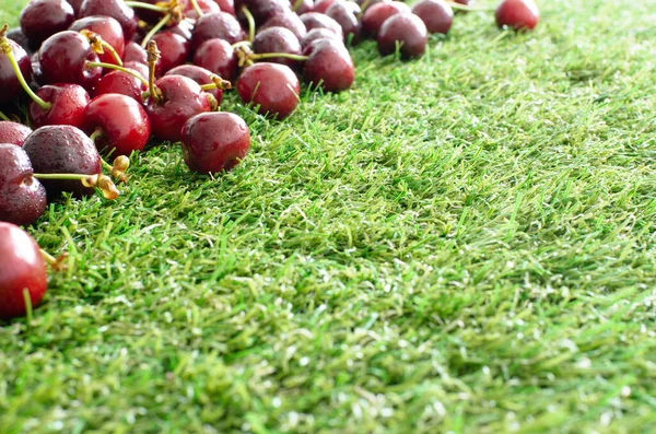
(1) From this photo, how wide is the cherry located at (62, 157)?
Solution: approximately 2.8 cm
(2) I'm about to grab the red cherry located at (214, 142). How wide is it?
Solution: approximately 2.4 cm
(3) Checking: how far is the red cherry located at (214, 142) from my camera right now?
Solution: approximately 37.1 cm
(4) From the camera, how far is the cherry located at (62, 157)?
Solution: approximately 35.0 cm
